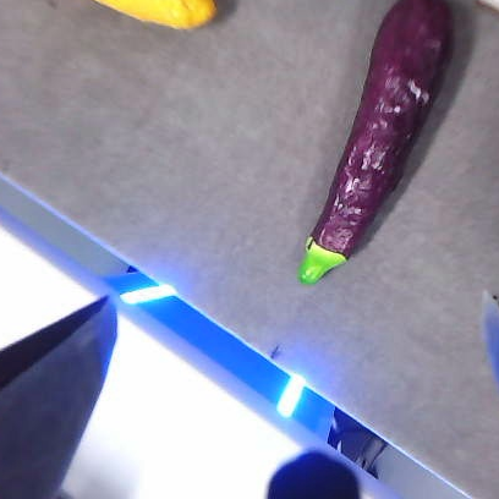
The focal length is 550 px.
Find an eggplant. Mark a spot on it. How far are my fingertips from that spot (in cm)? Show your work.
Where the fingertips would meet: at (305, 310), depth ≈ 13.4 cm
Eggplant: at (382, 138), depth ≈ 28.3 cm
Ahead = object depth - fingertip depth = 28.3 - 13.4 = 14.9 cm
Right of the fingertips ≈ 3.9 cm
Down from the fingertips ≈ -5.9 cm
Distance = √(ahead² + right² + down²) = √(14.9² + 3.9² + (-5.9)²) = 16.5 cm
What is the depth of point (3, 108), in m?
0.374
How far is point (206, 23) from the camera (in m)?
0.340
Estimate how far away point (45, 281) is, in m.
0.374
